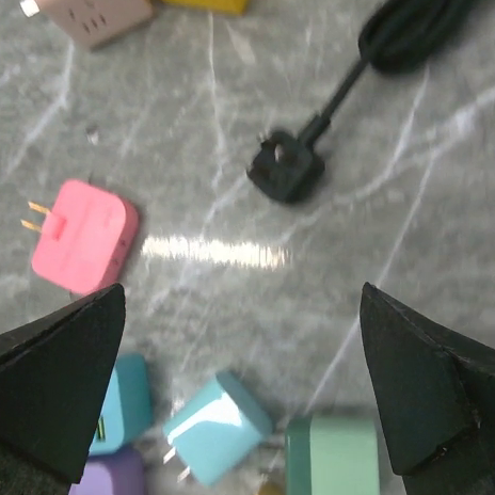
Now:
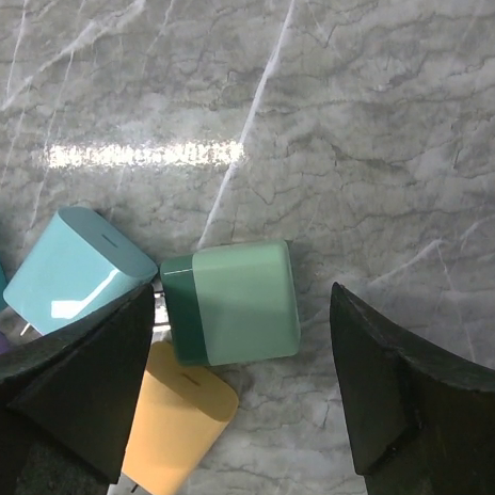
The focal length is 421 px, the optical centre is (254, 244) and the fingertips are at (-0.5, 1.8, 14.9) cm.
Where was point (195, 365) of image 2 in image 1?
out of view
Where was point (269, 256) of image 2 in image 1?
[365, 443]
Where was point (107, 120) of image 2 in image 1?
[250, 309]
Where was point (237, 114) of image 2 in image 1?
[345, 322]
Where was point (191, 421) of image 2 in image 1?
out of view
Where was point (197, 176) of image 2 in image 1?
[310, 359]
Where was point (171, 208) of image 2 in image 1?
[288, 379]
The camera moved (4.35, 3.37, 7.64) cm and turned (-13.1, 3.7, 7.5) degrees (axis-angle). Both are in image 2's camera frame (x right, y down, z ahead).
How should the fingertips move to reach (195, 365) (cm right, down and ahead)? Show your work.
In image 1: out of view, so can't triangulate
Depth ~ 15.1 cm
Right of the camera = (x - centre x) * depth / focal length = (195 - 254) * 15.1 / 421 = -2.1 cm
Down from the camera = (y - centre y) * depth / focal length = (365 - 244) * 15.1 / 421 = 4.3 cm
Offset = (right, down, depth) - fingertips = (-2.1, 4.3, 15.1) - (-0.5, 1.8, 14.9) = (-1.6, 2.5, 0.2) cm
Would the fingertips close on that exact spot? maybe
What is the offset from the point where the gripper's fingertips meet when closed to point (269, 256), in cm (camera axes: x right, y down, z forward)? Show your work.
In image 1: (365, 443)
Lens distortion: small
Without the rotation = (365, 443) rotated by (13.1, -3.7, -7.5) degrees = (346, 320)
Parallax in x = 346 - 269 = 77 px
Pixels from centre = 346 - 254 = 92 px
Depth = (focal length * move right - pixels from centre * move ahead) / parallax = (421 * 4.35 - 92 * 7.64) / 77 = (1831.35 - 702.88) / 77 = 1128.47 / 77 = 14.7 cm
Right of the camera = (x - centre x) * depth / focal length = (269 - 254) * 14.7 / 421 = 0.5 cm
Down from the camera = (y - centre y) * depth / focal length = (256 - 244) * 14.7 / 421 = 0.4 cm
Offset = (right, down, depth) - fingertips = (0.5, 0.4, 14.7) - (-0.5, 1.8, 14.9) = (1.0, -1.4, -0.2) cm
Would the fingertips close on that exact spot? maybe
